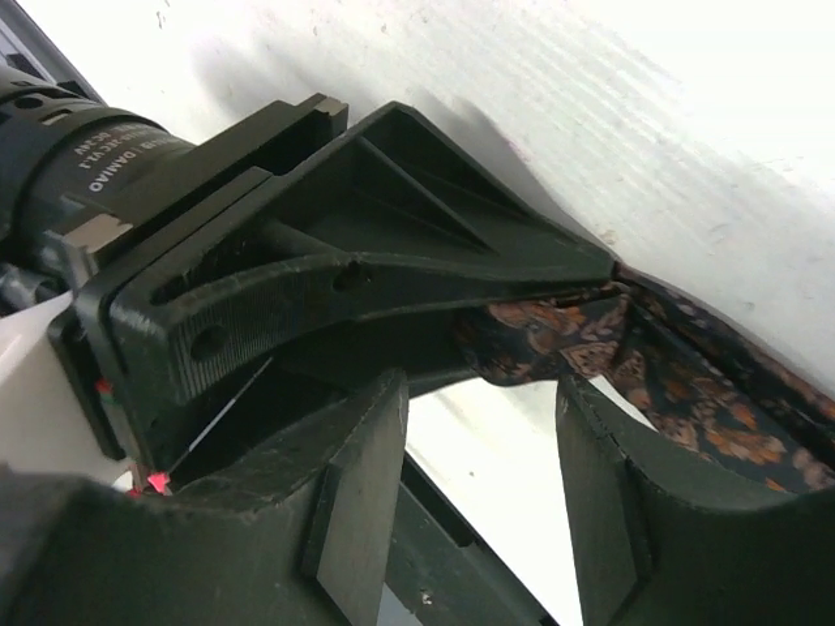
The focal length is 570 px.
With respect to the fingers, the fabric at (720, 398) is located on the right.
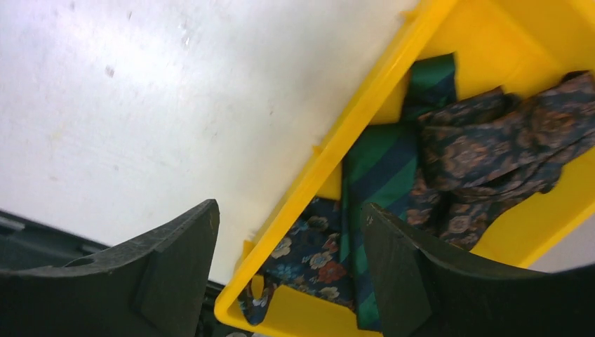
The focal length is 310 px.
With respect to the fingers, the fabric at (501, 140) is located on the right.
